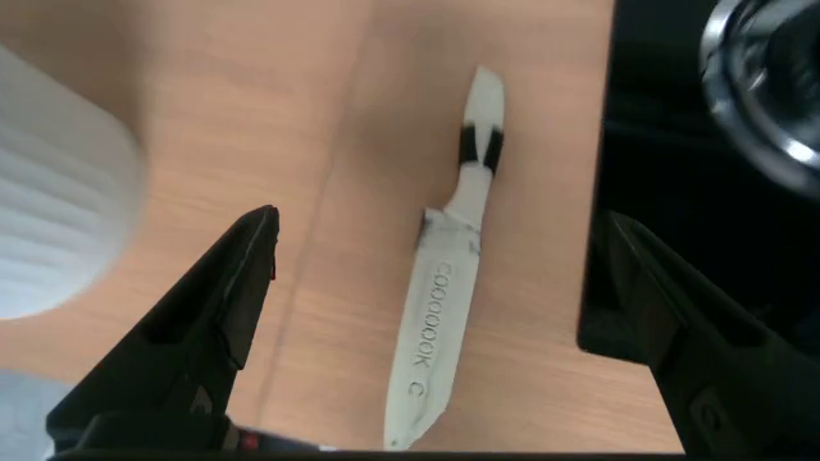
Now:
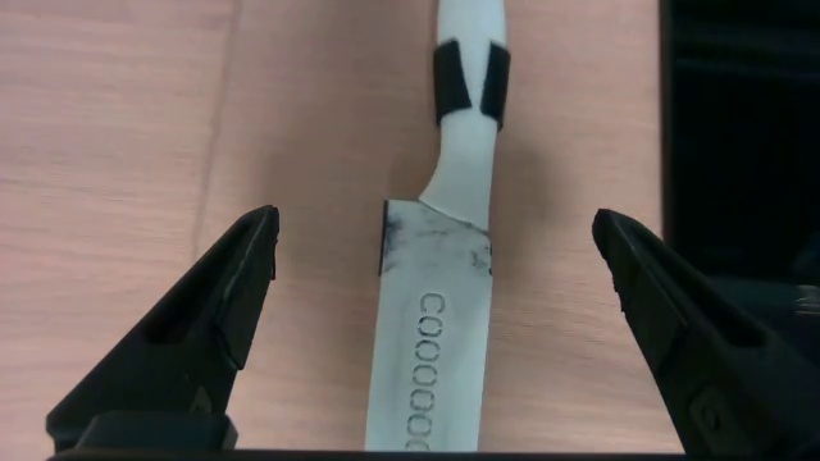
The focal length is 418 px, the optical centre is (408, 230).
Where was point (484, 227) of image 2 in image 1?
[478, 229]
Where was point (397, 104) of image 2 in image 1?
[436, 156]
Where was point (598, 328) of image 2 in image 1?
[541, 297]
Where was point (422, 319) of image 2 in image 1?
[437, 277]
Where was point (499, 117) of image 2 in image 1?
[493, 168]
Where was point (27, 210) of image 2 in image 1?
[223, 196]
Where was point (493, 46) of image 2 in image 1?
[494, 129]
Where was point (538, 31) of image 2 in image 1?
[526, 120]
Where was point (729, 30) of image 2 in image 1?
[644, 129]
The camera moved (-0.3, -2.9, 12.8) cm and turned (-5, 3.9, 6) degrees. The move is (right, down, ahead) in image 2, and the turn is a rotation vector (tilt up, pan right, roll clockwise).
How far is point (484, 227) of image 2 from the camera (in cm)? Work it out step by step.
In image 1: (478, 229)
Lens distortion: small
Without the rotation = (478, 229) rotated by (5, -3.9, -6) degrees = (447, 187)
Shift in y = 187 − 227 = -40 px
Pixels from centre = 187 − 230 = -43 px
Depth = (focal length × move down − pixels from centre × move ahead) ÷ shift = (418 × (-2.9) − (-43) × 12.8) ÷ (-40) = (-1212.2 − (-550.4)) ÷ (-40) = -661.8 ÷ (-40) = 16.5 cm
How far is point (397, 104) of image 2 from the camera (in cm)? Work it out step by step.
In image 1: (436, 156)
Lens distortion: small
Without the rotation = (436, 156) rotated by (5, -3.9, -6) degrees = (398, 117)
Shift in y = 117 − 104 = 13 px
Pixels from centre = 117 − 230 = -113 px
Depth = (focal length × move down − pixels from centre × move ahead) ÷ shift = (418 × (-2.9) − (-113) × 12.8) ÷ 13 = (-1212.2 − (-1446.4)) ÷ 13 = 234.2 ÷ 13 = 18.0 cm
